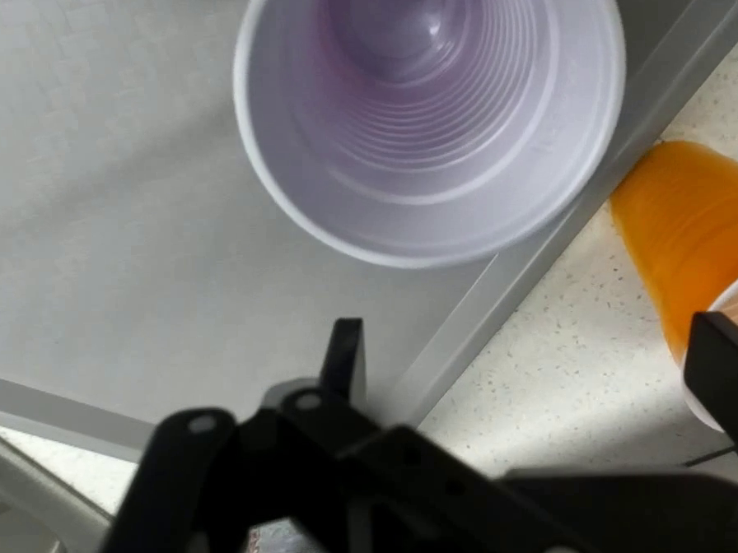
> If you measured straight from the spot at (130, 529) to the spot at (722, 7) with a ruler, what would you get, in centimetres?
27.1 centimetres
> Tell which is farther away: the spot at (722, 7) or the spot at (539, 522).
The spot at (722, 7)
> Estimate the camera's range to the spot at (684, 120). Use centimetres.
27.2 centimetres
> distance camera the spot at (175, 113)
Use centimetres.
26.4 centimetres
